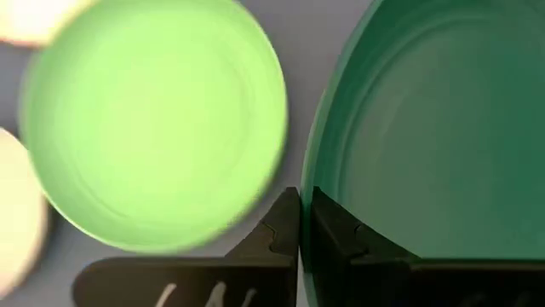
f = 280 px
* **front-most of the spot at pixel (x=28, y=94), the spot at pixel (x=279, y=205):** spot at pixel (x=279, y=205)
* **closer to viewer the spot at pixel (x=157, y=107) vs the spot at pixel (x=203, y=239):** spot at pixel (x=203, y=239)
* **the spot at pixel (x=238, y=113) z distance from camera (m):** 0.284
* **the spot at pixel (x=153, y=145) camera distance (m):** 0.294
* **the spot at pixel (x=279, y=205) / the spot at pixel (x=521, y=99) distance (m):** 0.148
* **the spot at pixel (x=521, y=99) z distance from camera (m):** 0.144
* **range the spot at pixel (x=203, y=239) to the spot at pixel (x=238, y=113) (m):** 0.126
